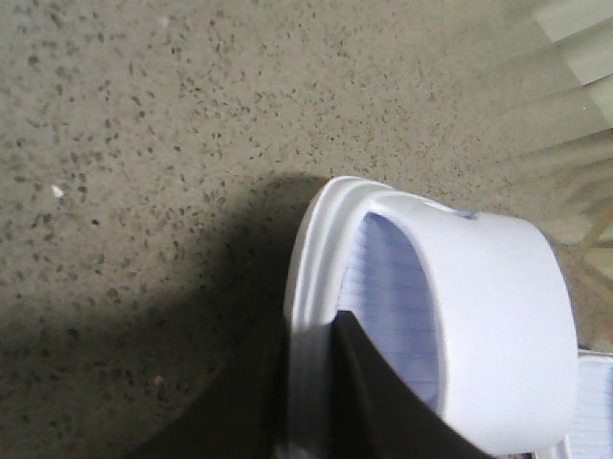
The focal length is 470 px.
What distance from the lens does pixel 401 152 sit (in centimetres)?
25.2

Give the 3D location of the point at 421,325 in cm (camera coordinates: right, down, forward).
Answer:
(3.3, 3.3, 13.6)

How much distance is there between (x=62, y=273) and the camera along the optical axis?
116 millimetres

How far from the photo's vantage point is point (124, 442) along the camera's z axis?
118 millimetres

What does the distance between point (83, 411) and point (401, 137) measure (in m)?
0.197

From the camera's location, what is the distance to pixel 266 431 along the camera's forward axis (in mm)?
73

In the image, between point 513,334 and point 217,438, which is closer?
point 217,438

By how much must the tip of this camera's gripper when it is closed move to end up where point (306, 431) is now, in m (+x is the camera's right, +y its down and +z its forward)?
(0.000, 0.012, -0.020)

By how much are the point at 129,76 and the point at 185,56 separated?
2.4 centimetres

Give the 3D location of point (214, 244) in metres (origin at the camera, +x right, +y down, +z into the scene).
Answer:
(-0.030, 0.011, 0.150)

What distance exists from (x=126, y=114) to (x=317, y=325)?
0.273ft

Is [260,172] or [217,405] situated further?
[260,172]

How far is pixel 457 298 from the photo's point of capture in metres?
0.139

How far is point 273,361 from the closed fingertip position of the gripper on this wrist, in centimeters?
3.0

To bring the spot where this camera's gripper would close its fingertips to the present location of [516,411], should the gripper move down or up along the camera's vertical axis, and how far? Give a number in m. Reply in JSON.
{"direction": "down", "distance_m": 0.031}

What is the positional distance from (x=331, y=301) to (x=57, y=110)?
8.5 cm

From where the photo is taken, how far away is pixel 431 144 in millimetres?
280

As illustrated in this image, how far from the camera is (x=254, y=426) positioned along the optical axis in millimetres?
67

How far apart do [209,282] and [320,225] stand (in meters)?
0.045

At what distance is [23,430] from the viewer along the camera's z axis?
103 mm

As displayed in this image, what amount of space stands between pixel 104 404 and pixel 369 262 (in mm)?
81

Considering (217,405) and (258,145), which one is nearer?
(217,405)

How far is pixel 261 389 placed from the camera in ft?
0.255

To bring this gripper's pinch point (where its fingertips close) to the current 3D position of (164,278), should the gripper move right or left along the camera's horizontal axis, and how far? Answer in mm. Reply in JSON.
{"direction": "left", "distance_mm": 40}

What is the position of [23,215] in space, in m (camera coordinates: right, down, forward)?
(-0.067, 0.001, 0.112)

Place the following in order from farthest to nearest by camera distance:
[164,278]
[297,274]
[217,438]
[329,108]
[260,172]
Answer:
[329,108]
[260,172]
[164,278]
[297,274]
[217,438]

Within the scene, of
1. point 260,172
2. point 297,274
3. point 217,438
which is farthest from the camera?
point 260,172
